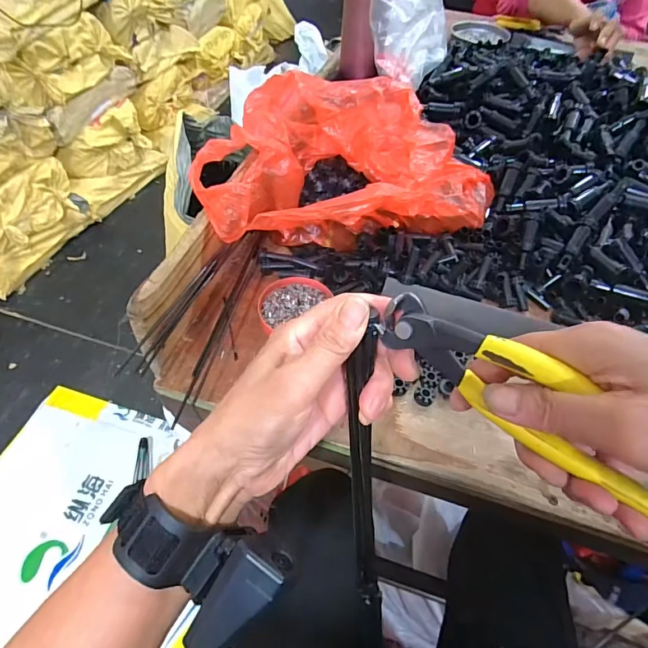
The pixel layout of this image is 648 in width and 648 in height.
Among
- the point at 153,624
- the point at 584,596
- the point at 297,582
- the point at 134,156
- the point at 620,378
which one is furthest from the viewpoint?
the point at 134,156

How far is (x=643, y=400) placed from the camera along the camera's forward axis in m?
0.158

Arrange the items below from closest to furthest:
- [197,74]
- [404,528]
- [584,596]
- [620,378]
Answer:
[620,378]
[584,596]
[404,528]
[197,74]

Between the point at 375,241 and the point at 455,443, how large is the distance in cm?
24.2

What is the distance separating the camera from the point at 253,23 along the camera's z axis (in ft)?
7.407

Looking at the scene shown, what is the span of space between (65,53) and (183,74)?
64.1cm

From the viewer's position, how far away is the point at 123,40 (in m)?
1.502

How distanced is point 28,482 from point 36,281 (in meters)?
0.698

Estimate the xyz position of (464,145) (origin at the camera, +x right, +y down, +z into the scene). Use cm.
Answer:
(20.5, -26.1, 62.4)

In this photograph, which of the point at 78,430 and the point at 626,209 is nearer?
the point at 626,209

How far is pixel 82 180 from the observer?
155.4 centimetres

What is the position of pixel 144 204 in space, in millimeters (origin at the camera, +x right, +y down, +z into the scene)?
(-731, -486, 1740)

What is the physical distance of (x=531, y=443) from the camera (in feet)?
0.676

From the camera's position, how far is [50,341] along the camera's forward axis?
1.311m

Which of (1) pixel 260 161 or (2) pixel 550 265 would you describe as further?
(2) pixel 550 265

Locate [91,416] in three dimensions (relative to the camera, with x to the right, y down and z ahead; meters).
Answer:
(-0.644, 0.256, 1.183)

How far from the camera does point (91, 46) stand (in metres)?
1.378

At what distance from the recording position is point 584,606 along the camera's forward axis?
790 millimetres

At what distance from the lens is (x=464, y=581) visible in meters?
0.464

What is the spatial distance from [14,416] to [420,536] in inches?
44.14

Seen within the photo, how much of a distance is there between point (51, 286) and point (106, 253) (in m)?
0.229

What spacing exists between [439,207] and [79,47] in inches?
57.04

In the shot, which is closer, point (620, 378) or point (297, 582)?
point (620, 378)
